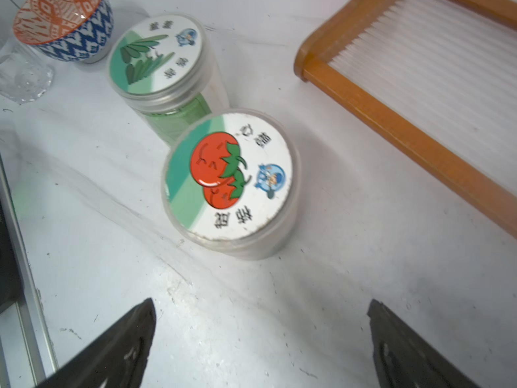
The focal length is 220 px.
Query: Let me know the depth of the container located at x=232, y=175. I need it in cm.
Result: 12.5 centimeters
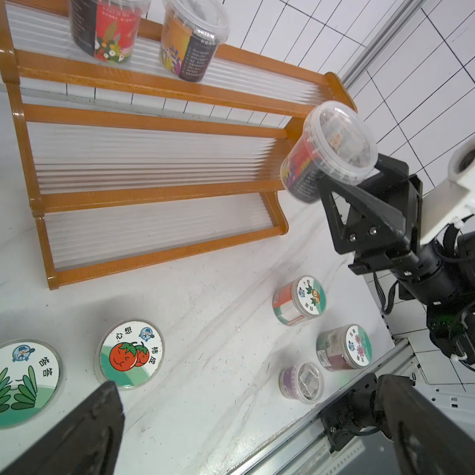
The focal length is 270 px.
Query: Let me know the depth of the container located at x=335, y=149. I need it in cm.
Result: 24.1 centimeters
